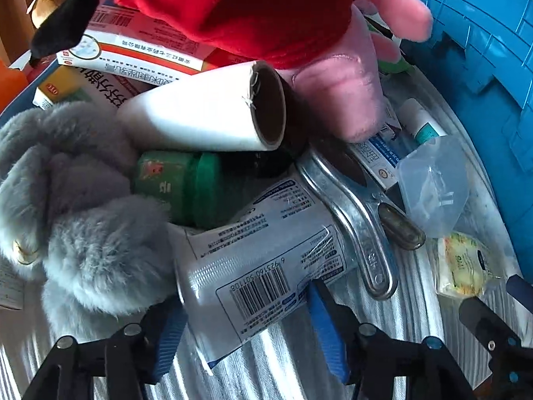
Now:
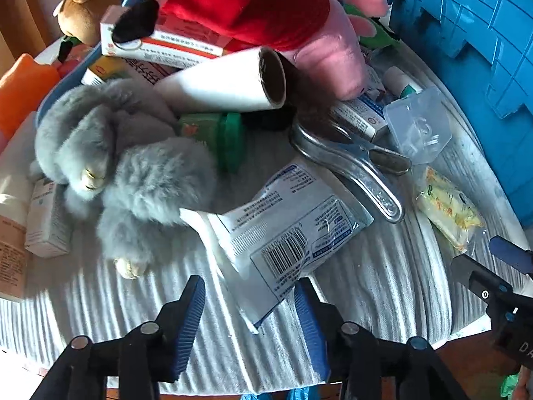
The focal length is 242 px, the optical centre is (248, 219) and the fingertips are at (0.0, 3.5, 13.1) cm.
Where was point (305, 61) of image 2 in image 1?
[307, 86]
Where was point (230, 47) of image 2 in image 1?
[213, 60]
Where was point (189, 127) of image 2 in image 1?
[151, 165]
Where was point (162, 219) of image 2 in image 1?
[111, 309]
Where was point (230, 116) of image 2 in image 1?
[206, 161]
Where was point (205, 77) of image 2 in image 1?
[177, 101]
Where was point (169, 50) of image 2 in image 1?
[134, 61]
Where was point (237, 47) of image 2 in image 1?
[223, 59]
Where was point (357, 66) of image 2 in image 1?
[374, 102]
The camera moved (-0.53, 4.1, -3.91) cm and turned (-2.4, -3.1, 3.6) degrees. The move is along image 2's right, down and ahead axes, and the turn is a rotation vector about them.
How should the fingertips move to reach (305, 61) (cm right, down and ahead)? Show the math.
In image 1: (307, 86)
Lens distortion: too large to triangulate
Depth by eye ≈ 15.8 cm
Right of the camera ≈ 4.5 cm
Down from the camera ≈ -12.5 cm
From the fingertips = (right, down, depth) - fingertips = (4.5, -12.5, 15.8) - (0.0, 3.5, 13.1) = (4.5, -16.0, 2.7) cm
Between the fingers? no
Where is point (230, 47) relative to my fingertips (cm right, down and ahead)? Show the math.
In image 1: (213, 60)
Lens distortion: too large to triangulate
Depth by eye ≈ 14.2 cm
Right of the camera ≈ -1.3 cm
Down from the camera ≈ -12.4 cm
From the fingertips = (right, down, depth) - fingertips = (-1.3, -12.4, 14.2) - (0.0, 3.5, 13.1) = (-1.3, -15.9, 1.1) cm
Between the fingers? no
